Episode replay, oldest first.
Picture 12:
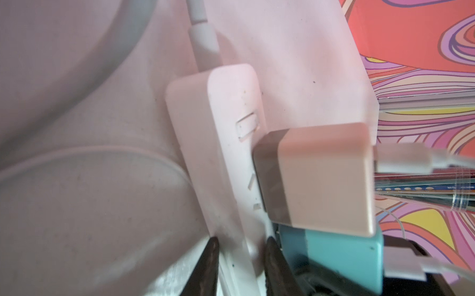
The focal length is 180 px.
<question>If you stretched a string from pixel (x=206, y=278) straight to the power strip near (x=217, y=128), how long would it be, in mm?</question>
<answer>54 mm</answer>
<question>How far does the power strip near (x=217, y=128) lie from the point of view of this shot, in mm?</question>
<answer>69 mm</answer>
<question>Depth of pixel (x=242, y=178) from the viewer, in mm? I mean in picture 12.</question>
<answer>81 mm</answer>
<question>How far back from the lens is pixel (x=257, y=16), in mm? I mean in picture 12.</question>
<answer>122 mm</answer>
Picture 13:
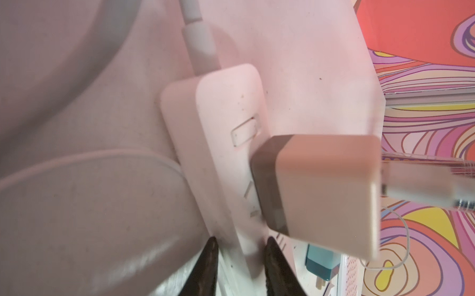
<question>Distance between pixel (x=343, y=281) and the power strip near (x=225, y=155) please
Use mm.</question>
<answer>402 mm</answer>
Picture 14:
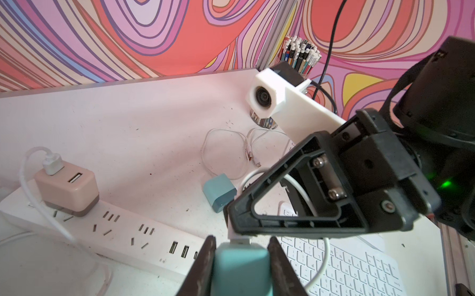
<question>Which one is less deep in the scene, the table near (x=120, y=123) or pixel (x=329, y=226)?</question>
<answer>pixel (x=329, y=226)</answer>
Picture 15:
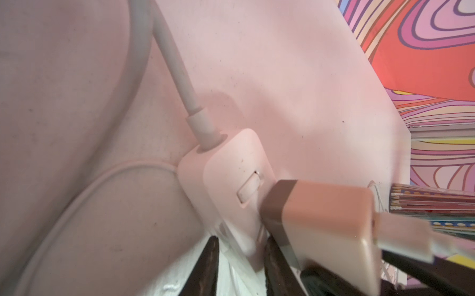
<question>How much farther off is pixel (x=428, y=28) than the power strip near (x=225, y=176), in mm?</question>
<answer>181 mm</answer>
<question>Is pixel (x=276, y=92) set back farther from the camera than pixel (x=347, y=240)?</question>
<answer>yep</answer>
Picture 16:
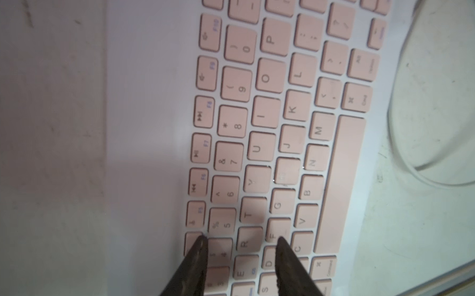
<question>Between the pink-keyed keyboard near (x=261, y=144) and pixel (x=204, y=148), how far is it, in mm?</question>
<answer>29 mm</answer>
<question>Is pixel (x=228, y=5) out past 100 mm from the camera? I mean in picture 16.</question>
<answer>nope</answer>
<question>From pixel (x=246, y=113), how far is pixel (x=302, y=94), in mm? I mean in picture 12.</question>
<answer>121 mm</answer>
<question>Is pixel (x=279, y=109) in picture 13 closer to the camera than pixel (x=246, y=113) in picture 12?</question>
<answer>nope</answer>
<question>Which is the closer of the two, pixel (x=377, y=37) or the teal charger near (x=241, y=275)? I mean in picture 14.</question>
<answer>the teal charger near (x=241, y=275)</answer>
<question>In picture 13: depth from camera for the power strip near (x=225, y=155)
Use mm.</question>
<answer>72 mm</answer>
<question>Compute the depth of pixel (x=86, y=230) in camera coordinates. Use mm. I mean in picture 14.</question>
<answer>186 mm</answer>
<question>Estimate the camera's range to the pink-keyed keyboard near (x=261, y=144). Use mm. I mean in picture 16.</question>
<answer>92 mm</answer>
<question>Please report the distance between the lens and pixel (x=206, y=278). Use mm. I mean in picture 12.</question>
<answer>67 mm</answer>
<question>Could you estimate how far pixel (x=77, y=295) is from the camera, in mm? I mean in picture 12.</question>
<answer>65 mm</answer>
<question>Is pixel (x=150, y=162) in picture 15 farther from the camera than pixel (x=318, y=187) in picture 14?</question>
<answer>nope</answer>
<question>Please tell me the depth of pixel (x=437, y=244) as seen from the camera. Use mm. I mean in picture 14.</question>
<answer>411 mm</answer>
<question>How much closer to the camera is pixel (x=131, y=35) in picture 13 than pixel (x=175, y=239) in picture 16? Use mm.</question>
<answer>26 mm</answer>
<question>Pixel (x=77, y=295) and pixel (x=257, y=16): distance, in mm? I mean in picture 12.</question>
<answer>165 mm</answer>
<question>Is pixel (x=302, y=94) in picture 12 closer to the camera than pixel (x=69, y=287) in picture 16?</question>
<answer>nope</answer>
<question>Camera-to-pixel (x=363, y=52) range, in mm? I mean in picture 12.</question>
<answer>386 mm</answer>
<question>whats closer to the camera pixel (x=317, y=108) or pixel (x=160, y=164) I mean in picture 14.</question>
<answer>pixel (x=317, y=108)</answer>
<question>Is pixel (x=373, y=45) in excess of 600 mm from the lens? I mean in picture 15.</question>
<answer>nope</answer>
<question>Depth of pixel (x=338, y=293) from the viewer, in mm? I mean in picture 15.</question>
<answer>80 mm</answer>
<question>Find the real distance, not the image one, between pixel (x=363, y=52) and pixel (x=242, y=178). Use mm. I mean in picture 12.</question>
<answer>463 mm</answer>
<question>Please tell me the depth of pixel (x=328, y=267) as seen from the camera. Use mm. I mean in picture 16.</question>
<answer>116 mm</answer>
